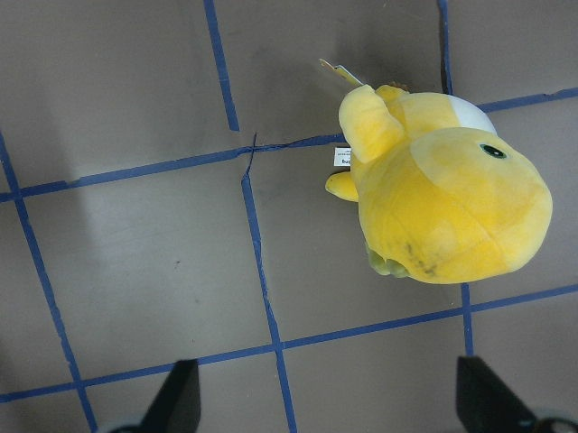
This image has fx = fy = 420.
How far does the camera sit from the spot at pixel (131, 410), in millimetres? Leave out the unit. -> 511
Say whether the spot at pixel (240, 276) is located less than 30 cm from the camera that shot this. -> no
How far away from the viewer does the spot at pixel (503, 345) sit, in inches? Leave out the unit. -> 21
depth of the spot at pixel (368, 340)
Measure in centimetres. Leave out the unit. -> 51
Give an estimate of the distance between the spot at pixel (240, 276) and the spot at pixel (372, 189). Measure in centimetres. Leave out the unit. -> 23
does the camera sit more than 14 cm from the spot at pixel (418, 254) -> yes
